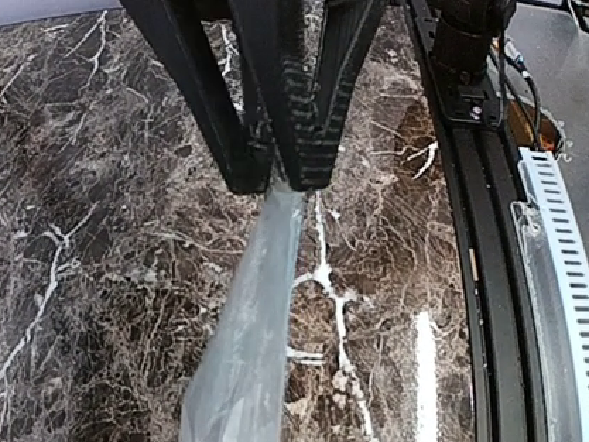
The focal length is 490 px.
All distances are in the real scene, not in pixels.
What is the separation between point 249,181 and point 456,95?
16.09 inches

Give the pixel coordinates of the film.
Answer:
[246, 387]

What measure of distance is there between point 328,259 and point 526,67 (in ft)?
1.241

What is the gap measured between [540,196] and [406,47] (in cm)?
24.2

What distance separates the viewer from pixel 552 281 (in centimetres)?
36.5

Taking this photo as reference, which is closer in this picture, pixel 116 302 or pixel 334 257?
pixel 116 302

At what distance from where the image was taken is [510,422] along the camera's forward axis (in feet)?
0.985

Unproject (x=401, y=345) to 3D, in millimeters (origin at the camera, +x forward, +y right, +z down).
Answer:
(334, 78, 87)

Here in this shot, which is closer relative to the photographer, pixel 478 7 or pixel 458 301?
pixel 458 301

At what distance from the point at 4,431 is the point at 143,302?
0.479 ft

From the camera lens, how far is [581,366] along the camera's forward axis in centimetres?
32.3

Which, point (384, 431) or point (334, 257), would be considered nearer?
point (384, 431)

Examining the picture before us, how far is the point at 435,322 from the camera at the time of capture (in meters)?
0.345

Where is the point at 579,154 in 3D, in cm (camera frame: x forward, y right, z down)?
(45.3, 30.3, -7.4)

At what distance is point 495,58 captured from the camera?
19.47 inches

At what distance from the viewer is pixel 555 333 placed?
1.108 feet

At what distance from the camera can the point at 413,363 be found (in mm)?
326

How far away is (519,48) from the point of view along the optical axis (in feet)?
1.836
